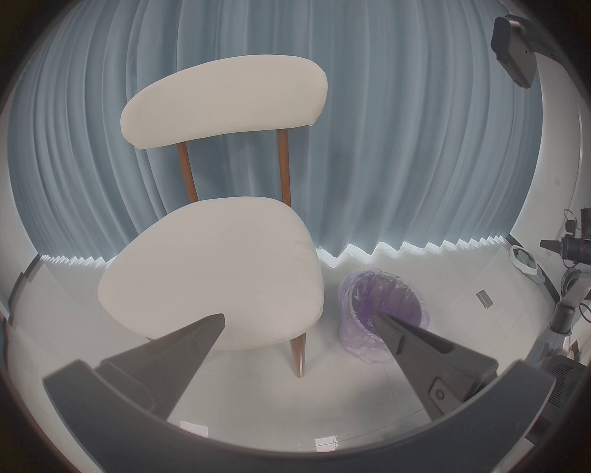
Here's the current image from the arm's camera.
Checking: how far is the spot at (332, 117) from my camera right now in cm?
50.8 centimetres
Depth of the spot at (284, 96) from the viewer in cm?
26.2 centimetres
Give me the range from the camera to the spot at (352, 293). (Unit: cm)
44.5 centimetres
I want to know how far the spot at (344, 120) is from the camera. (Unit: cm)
48.0 centimetres
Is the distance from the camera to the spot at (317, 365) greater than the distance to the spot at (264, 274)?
Yes
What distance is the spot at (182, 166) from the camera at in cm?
41.0 centimetres
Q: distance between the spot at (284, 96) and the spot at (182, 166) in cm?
36.4 centimetres
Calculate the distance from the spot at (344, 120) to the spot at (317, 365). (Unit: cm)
87.6 centimetres
